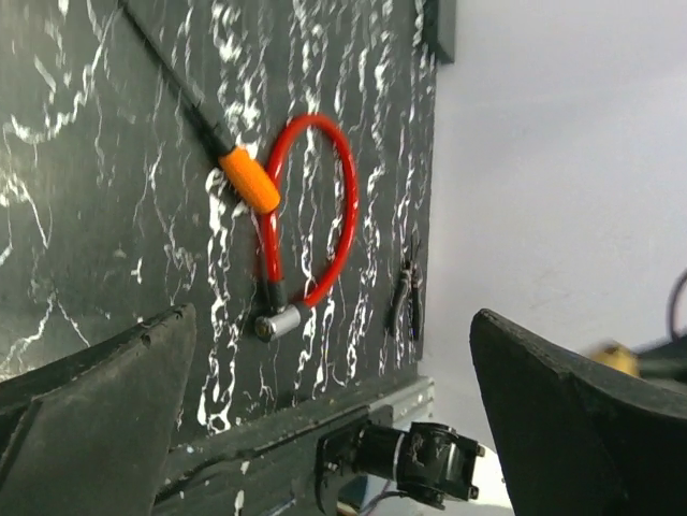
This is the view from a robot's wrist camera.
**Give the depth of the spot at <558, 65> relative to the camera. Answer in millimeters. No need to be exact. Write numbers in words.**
seven hundred eighty-four millimetres

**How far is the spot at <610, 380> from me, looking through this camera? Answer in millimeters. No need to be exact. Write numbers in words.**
eighty-nine millimetres

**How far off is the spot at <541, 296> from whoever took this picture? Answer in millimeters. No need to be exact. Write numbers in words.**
seven hundred seventy-two millimetres

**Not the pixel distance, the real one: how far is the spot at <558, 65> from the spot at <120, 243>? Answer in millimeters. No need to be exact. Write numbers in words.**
seven hundred sixty-nine millimetres

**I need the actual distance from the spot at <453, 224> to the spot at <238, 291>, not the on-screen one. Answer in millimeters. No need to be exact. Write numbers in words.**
five hundred forty-three millimetres

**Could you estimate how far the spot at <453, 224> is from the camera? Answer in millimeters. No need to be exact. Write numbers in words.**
eight hundred fifty millimetres

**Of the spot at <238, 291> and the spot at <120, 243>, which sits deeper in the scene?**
the spot at <238, 291>

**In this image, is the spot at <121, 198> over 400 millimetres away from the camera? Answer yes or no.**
no

